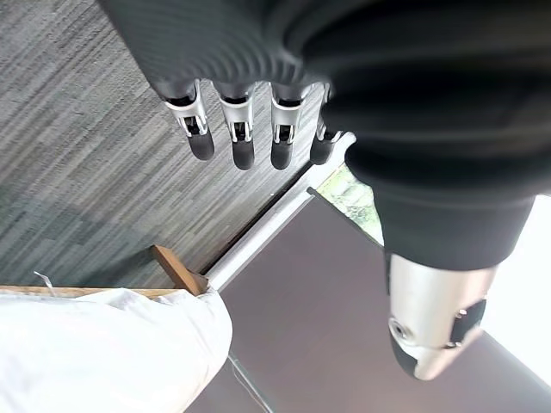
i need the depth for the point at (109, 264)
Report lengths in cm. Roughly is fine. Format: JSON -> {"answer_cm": 96}
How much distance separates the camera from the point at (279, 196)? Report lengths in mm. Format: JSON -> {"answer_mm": 1544}
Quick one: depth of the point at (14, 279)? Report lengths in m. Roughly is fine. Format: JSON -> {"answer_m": 0.74}
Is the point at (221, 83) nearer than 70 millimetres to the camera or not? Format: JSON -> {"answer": false}
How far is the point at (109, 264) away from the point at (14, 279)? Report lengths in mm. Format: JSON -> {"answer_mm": 256}
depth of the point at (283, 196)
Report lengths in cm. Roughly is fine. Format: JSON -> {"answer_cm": 152}
